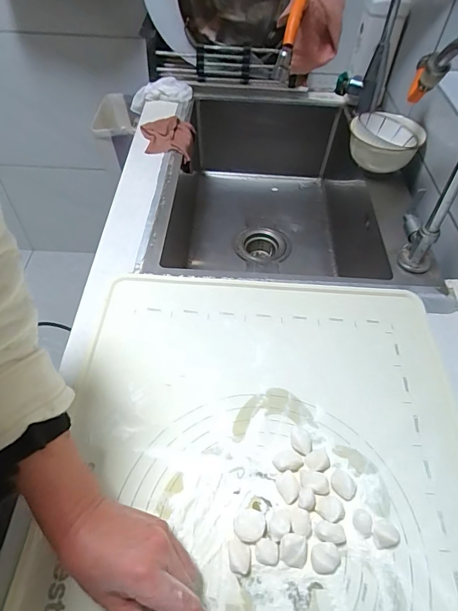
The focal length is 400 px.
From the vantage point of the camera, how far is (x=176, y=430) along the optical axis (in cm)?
43.7

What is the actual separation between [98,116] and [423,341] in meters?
1.029

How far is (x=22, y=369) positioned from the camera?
0.316 meters

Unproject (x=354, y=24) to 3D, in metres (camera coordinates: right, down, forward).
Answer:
(0.264, -0.591, 0.833)

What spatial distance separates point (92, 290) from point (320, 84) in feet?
2.622

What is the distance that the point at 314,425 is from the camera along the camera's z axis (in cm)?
44.7

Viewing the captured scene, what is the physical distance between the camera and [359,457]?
426 mm

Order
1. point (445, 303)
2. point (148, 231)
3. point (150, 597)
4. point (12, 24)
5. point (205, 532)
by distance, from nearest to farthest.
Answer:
point (150, 597) → point (205, 532) → point (445, 303) → point (148, 231) → point (12, 24)

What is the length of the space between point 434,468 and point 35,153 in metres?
1.361

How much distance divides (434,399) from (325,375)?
0.423ft

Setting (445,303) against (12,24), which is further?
(12,24)

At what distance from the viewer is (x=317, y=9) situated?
58.7cm

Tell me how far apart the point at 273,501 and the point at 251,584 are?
0.072 metres

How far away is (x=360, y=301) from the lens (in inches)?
21.99

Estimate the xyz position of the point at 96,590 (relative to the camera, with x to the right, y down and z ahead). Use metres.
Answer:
(-0.101, 0.217, 0.302)

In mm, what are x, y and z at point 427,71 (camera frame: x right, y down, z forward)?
(268, -315, 534)

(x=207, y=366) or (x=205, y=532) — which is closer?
(x=205, y=532)

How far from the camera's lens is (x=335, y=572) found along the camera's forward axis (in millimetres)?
362

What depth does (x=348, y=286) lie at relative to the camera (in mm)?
572

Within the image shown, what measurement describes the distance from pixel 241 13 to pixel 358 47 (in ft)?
0.874

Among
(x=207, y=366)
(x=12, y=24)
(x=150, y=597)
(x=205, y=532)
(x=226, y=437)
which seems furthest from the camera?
(x=12, y=24)

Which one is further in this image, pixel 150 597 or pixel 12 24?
pixel 12 24

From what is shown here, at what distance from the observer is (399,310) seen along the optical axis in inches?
21.51
